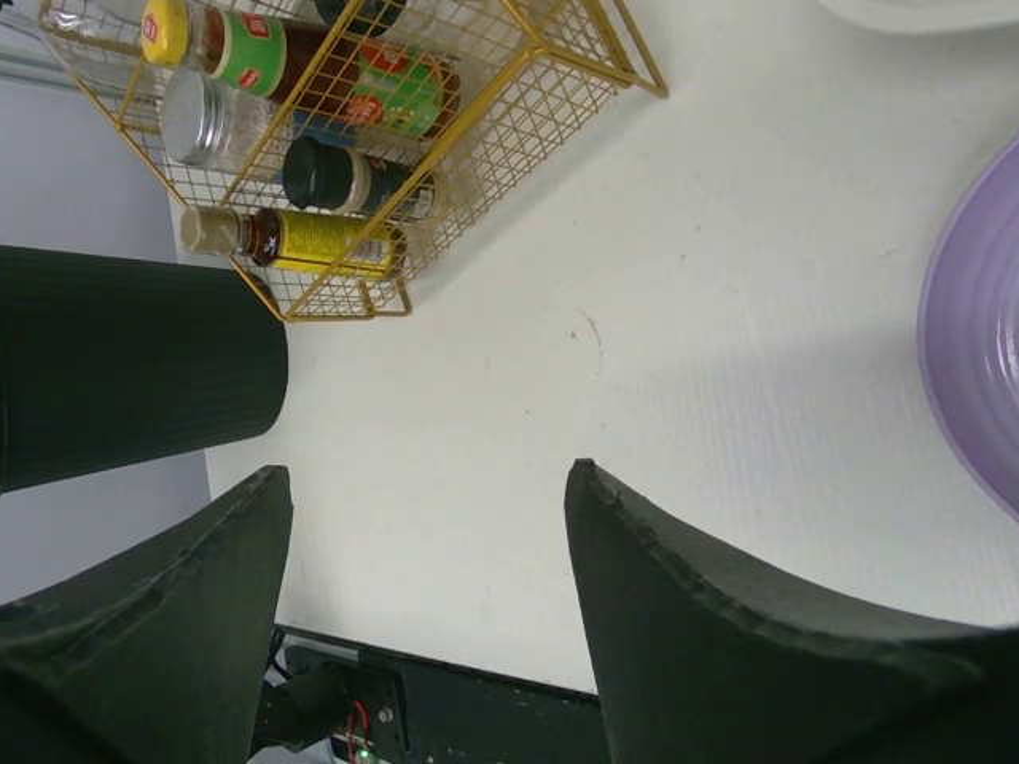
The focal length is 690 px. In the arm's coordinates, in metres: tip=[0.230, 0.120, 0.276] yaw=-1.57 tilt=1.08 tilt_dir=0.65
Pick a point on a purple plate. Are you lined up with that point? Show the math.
Purple plate: pixel (1016, 282)
Going straight down, the gripper lands at: (849, 387)
Offset right in the image ≈ 0.060 m
Offset up in the image ≈ 0.046 m
Image right, in the arm's axes = (cos(yaw), sin(yaw)) = (cos(-1.57), sin(-1.57)) = (0.001, -1.000)
Image up, in the arm's axes = (-sin(yaw), cos(yaw)) = (1.000, 0.001)
Move = offset right · image right + offset up · image up = 0.060 · (0.001, -1.000) + 0.046 · (1.000, 0.001) = (0.046, -0.060) m
Goal = tip + move = (0.230, 0.120) + (0.046, -0.060) = (0.276, 0.060) m
Length of the move = √(0.046² + (-0.060)²) = 0.076 m
Lined up (within 0.02 m)? 0.076 ≥ 0.02, so no
